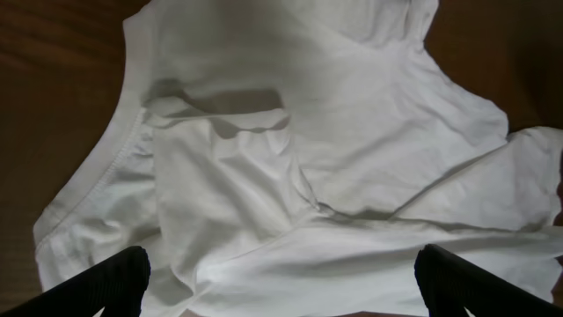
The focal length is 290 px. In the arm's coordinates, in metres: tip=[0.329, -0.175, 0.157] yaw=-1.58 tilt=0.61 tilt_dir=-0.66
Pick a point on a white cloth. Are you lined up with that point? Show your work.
White cloth: at (297, 157)
Spot straight below the gripper: (209, 202)
Error right in the image ≈ 0.086 m
Error up in the image ≈ 0.039 m
Image right, in the arm's axes = (cos(yaw), sin(yaw)) = (cos(-1.58), sin(-1.58)) = (-0.009, -1.000)
Image up, in the arm's axes = (-sin(yaw), cos(yaw)) = (1.000, -0.009)
Move = error right × image right + error up × image up = 0.086 × (-0.009, -1.000) + 0.039 × (1.000, -0.009) = (0.038, -0.086) m
Goal = tip + move = (0.329, -0.175) + (0.038, -0.086) = (0.367, -0.261) m
Length of the move = √(0.038² + (-0.086)²) = 0.094 m
Lined up (within 0.02 m)? 0.094 ≥ 0.02, so no
